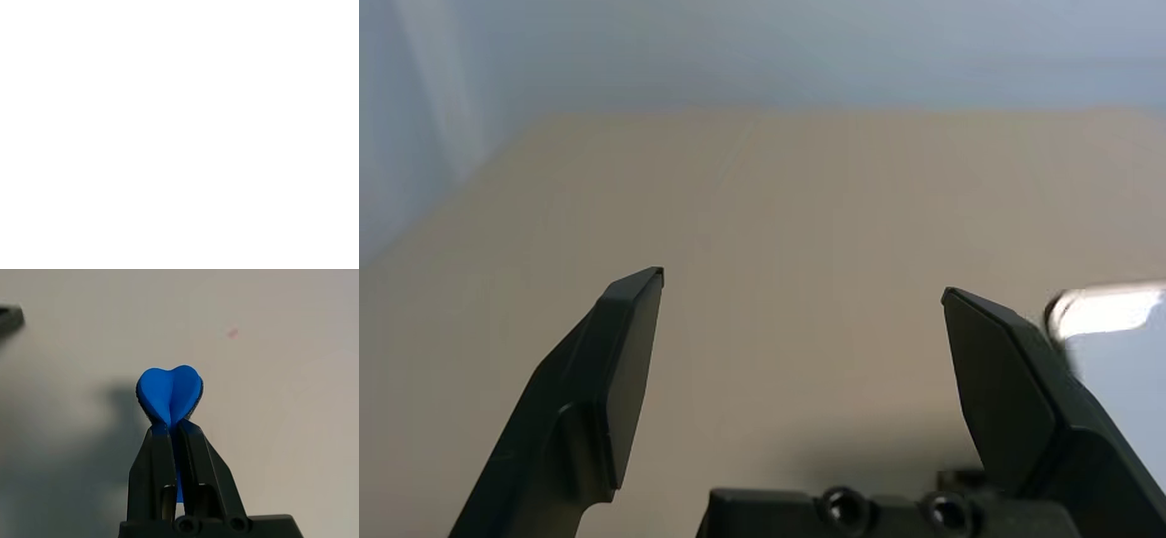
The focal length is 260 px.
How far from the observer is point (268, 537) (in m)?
0.066

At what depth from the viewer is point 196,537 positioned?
2.56 inches

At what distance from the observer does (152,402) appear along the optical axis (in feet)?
0.413

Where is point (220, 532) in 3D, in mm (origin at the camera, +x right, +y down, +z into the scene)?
(11, 34, 67)

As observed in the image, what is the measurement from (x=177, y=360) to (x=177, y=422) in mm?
96

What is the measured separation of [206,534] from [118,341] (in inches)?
6.89

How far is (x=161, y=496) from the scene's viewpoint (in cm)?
7.8

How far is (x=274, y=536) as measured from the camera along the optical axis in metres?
0.066

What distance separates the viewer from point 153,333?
8.36 inches

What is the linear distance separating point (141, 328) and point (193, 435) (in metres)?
0.134

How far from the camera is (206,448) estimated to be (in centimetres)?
10.1

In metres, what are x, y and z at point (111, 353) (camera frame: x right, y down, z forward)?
(-0.054, -0.039, 0.205)

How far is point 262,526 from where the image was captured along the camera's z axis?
0.069 meters

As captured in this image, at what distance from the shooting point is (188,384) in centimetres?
14.0

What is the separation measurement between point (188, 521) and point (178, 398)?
7.2 centimetres

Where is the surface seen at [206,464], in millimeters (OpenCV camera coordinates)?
(10, 22, 94)
